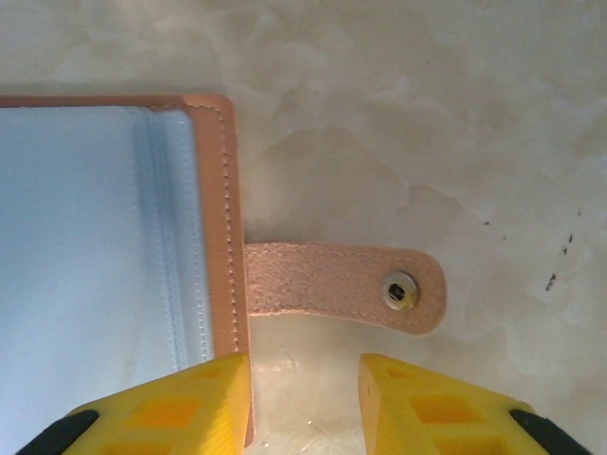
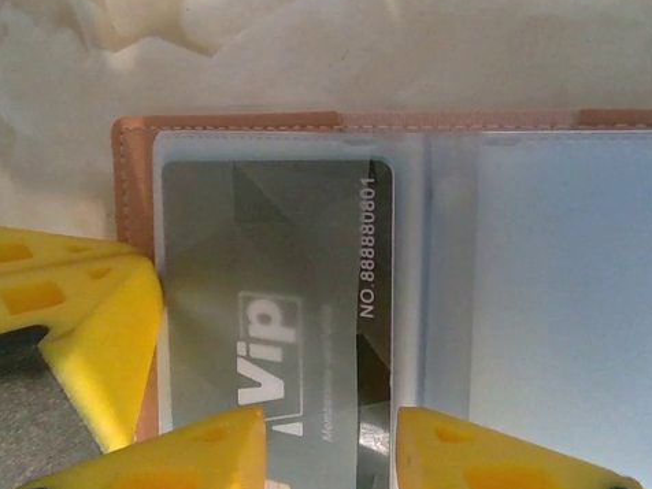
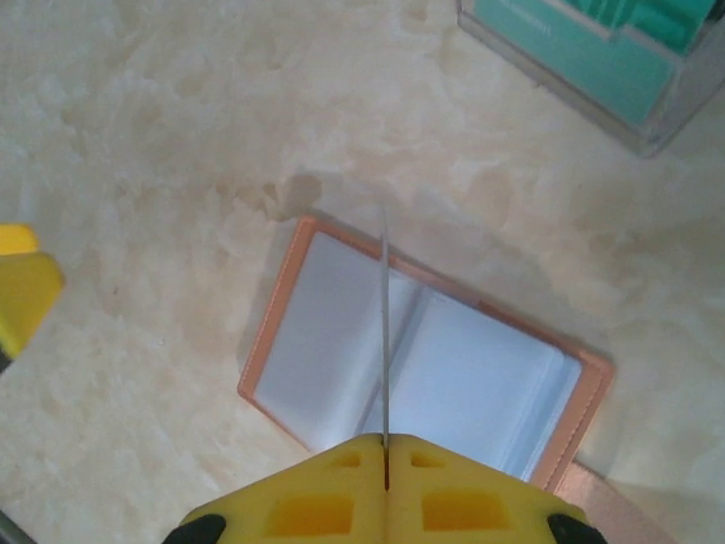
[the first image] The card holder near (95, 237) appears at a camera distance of 9.4cm.
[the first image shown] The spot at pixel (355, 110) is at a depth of 10.7cm.
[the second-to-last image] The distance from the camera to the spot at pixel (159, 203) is 12.2cm.
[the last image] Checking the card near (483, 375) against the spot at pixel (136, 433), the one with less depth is the card near (483, 375).
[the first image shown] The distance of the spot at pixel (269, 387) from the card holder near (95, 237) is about 6.7cm.
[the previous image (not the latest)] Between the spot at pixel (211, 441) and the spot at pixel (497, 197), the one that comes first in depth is the spot at pixel (211, 441).
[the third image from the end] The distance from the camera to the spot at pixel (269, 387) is 11.6cm.
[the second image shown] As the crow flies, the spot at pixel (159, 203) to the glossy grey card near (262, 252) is 2.8cm.
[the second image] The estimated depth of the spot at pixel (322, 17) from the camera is 10.7cm.
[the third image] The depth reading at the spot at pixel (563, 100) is 19.9cm.
